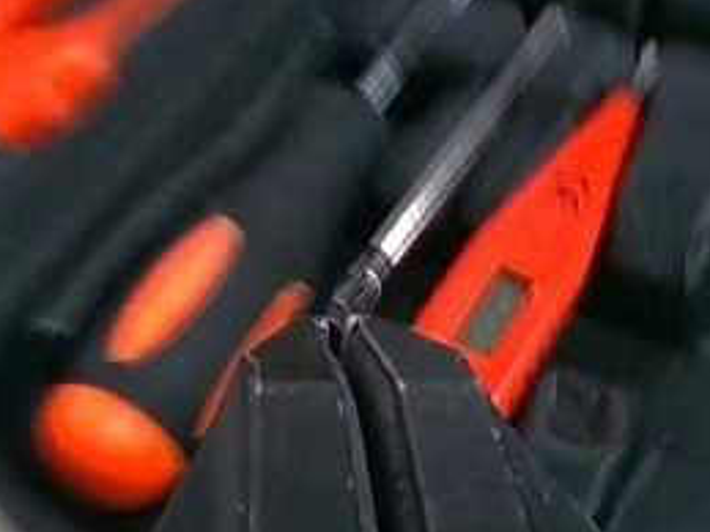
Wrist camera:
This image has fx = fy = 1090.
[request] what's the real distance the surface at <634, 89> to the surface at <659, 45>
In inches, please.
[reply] Approximately 1.3 inches.
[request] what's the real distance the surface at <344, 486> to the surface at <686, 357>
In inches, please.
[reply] Approximately 4.5 inches.
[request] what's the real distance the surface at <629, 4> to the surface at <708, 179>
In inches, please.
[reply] Approximately 2.1 inches.
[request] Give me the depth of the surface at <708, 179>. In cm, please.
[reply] Around 17.6 centimetres.
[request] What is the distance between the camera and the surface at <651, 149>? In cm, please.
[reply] The surface at <651, 149> sits about 18.1 centimetres away.
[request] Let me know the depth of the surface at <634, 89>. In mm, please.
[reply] About 193 millimetres from the camera.
